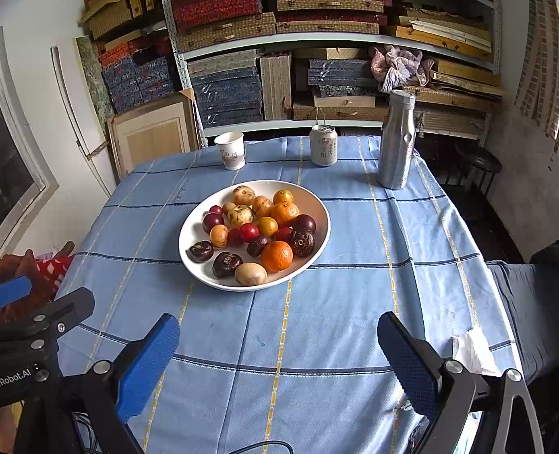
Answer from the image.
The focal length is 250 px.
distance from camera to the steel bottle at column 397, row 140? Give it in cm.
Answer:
The picture puts the steel bottle at column 397, row 140 at a depth of 42.8 cm.
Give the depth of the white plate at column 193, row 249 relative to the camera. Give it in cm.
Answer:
Measured from the camera, the white plate at column 193, row 249 is 38.3 cm away.
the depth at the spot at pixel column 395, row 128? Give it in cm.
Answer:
Measured from the camera, the spot at pixel column 395, row 128 is 41.8 cm away.
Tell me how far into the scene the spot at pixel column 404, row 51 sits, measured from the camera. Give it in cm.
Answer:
The distance between the lens and the spot at pixel column 404, row 51 is 97.5 cm.
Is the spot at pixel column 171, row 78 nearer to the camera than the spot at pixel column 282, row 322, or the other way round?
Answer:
From the camera's viewpoint, the closer of the spot at pixel column 282, row 322 and the spot at pixel column 171, row 78 is the spot at pixel column 282, row 322.
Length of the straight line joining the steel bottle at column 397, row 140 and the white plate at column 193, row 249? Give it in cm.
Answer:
The distance of the steel bottle at column 397, row 140 from the white plate at column 193, row 249 is about 42.5 cm.
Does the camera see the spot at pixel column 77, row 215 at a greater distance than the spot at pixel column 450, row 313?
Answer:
Yes.
